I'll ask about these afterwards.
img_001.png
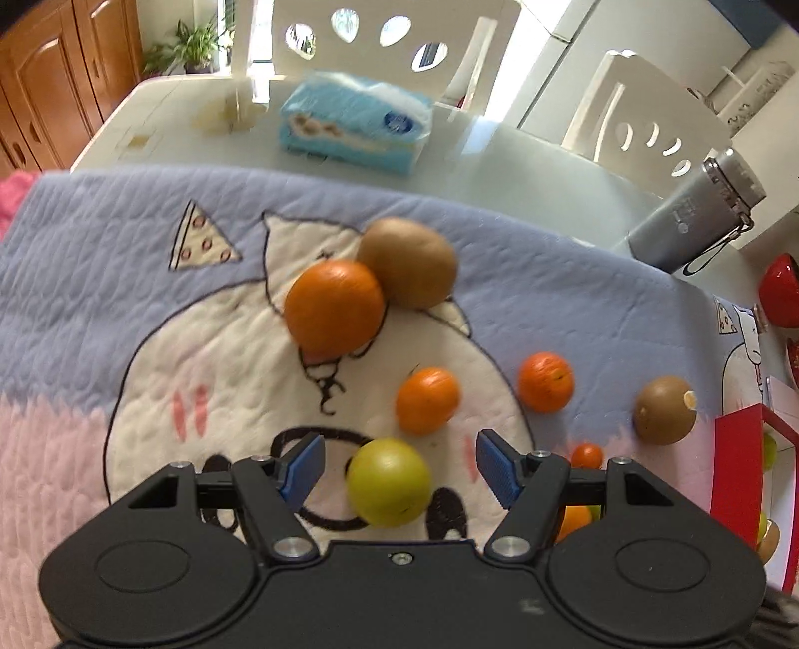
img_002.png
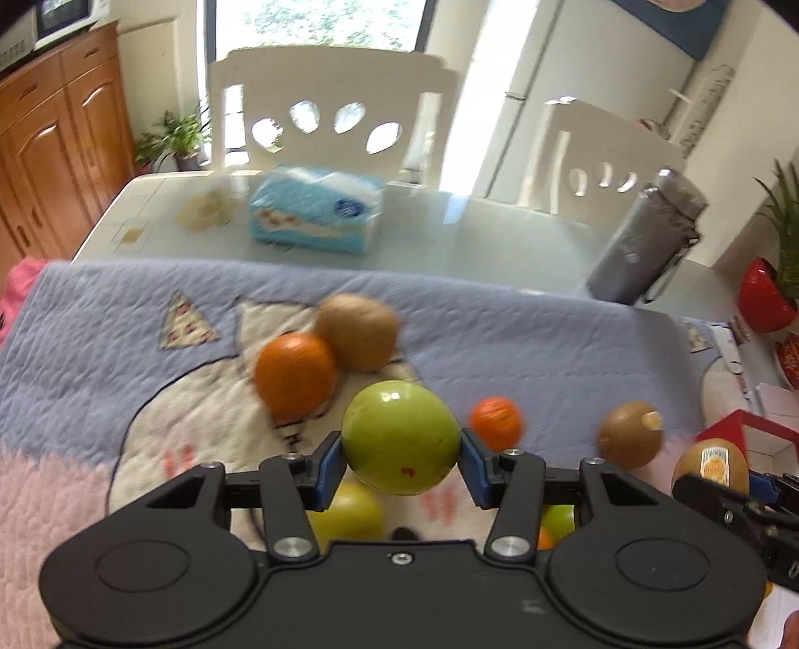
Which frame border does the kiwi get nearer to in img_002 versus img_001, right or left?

Left.

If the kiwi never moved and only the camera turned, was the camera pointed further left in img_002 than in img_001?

No.

